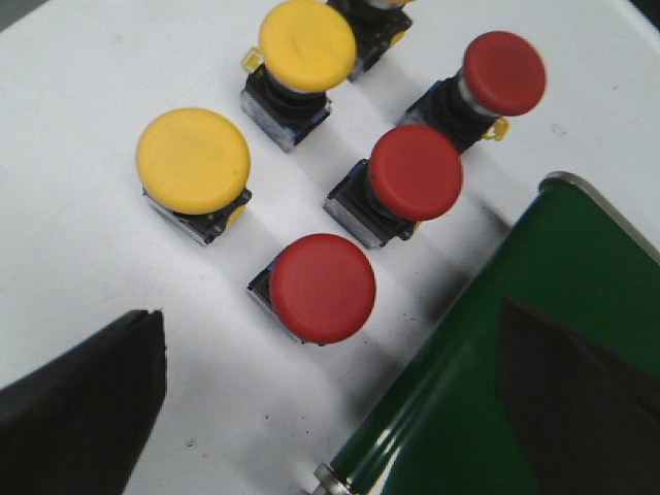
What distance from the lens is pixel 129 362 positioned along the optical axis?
0.313 feet

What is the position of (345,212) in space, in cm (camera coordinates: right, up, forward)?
(0.7, 0.6, 24.2)

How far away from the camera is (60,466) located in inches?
2.90

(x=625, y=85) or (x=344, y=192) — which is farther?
(x=625, y=85)

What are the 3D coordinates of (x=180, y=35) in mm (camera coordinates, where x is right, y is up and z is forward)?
(-77, 97, 262)

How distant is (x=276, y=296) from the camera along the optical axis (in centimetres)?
17.5

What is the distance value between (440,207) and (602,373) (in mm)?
116

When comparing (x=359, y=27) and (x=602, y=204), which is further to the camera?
(x=359, y=27)

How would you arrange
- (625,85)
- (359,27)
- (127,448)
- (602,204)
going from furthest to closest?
(625,85)
(359,27)
(602,204)
(127,448)

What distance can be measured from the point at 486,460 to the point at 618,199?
19.5 centimetres

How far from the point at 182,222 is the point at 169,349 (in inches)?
2.47

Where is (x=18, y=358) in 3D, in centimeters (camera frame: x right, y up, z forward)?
(-13.2, -5.7, 21.6)

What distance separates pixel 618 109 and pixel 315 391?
0.253 metres

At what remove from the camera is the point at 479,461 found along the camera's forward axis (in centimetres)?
18.3

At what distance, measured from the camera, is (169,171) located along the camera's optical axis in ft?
0.567

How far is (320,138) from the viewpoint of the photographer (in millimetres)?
267

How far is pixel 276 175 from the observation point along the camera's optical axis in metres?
0.258

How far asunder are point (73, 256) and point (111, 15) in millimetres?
122

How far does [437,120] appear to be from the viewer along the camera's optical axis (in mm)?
247

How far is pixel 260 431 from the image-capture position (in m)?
0.233

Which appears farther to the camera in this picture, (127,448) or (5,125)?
(5,125)

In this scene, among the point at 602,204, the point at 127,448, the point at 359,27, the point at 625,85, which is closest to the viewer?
the point at 127,448

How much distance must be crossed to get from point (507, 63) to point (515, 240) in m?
0.075
